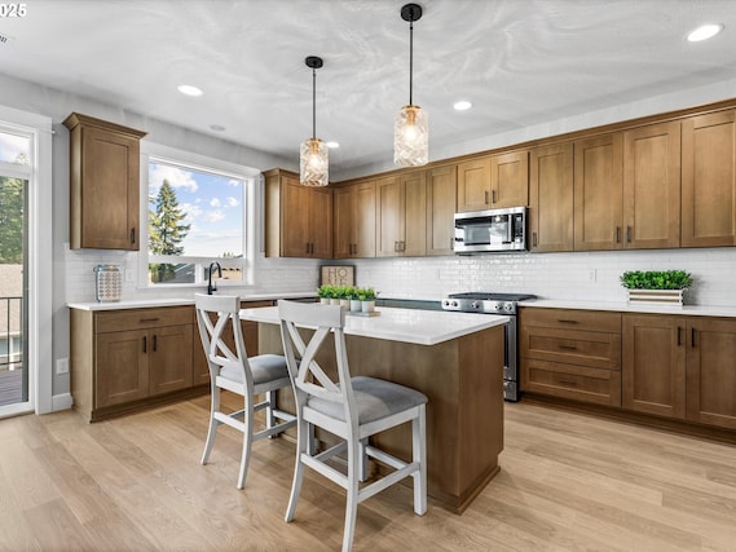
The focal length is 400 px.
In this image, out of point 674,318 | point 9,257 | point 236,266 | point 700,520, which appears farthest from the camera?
point 236,266

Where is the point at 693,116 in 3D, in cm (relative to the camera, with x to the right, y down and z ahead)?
(255, -124, 306)

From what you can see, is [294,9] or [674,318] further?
[674,318]

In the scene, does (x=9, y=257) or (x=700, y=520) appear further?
(x=9, y=257)

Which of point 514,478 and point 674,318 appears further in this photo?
point 674,318

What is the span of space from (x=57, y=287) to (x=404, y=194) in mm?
3544

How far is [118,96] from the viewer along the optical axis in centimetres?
357

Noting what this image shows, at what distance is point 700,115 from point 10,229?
18.3ft

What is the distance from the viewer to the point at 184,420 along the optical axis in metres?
3.27

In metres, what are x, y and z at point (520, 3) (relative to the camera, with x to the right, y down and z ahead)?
(0.86, -1.53, 2.23)

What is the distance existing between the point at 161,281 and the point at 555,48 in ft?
13.4

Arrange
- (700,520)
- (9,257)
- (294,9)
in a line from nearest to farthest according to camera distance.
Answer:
(700,520) < (294,9) < (9,257)

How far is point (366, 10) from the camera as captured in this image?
233 cm

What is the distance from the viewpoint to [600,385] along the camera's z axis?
3.21 metres

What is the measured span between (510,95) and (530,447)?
2808 millimetres

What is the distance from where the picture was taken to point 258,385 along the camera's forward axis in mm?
2324

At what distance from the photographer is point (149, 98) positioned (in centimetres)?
361

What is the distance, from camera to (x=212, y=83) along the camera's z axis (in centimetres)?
328

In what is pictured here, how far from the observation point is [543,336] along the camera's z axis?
138 inches

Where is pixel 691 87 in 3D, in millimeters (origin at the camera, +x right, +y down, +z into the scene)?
(2644, -1541, 3198)

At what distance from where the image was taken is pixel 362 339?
2389 mm

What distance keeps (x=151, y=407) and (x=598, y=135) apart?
181 inches

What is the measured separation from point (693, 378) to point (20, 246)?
17.6 ft
